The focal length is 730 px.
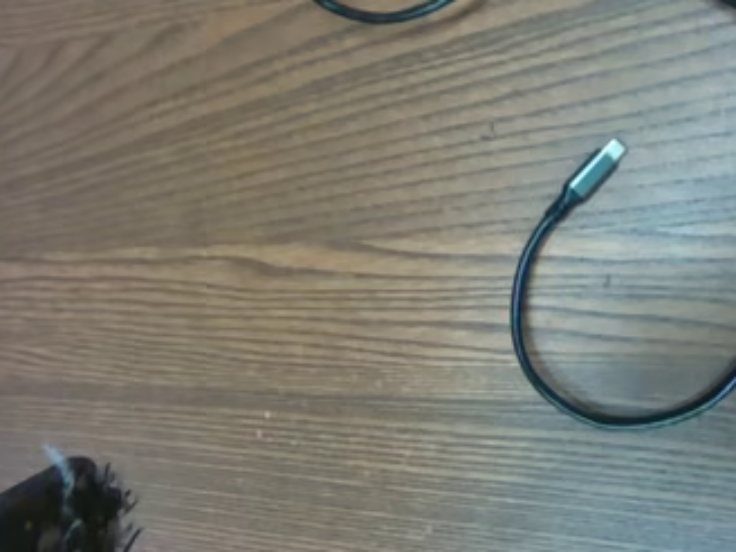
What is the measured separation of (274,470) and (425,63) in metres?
0.214

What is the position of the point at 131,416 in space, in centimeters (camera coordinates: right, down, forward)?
(-12.5, 7.5, 42.5)

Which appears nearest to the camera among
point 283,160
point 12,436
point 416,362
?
point 416,362

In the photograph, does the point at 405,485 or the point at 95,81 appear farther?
the point at 95,81

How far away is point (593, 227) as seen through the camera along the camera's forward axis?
0.303 metres

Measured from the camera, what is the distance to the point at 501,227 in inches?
12.70

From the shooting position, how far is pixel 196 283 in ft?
1.316

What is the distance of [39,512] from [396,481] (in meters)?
0.280

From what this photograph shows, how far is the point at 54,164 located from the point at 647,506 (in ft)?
1.200

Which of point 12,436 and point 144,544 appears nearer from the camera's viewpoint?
point 144,544

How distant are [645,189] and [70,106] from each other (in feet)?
1.062

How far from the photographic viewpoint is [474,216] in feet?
1.076

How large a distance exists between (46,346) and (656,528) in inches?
13.61

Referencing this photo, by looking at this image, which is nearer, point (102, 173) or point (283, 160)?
point (283, 160)

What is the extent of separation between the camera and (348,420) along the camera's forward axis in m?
0.363

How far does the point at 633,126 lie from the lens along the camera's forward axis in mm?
293

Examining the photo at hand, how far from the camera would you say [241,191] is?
386 mm

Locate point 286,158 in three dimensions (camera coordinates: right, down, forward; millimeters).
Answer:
(-39, -59, 373)

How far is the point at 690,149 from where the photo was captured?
28.3 centimetres

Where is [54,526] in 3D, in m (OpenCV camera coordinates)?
(-0.033, 0.027, 0.087)

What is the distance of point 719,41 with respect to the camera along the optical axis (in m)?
0.275

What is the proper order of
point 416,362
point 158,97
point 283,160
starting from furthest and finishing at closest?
point 158,97
point 283,160
point 416,362

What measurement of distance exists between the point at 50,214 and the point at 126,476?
154 mm
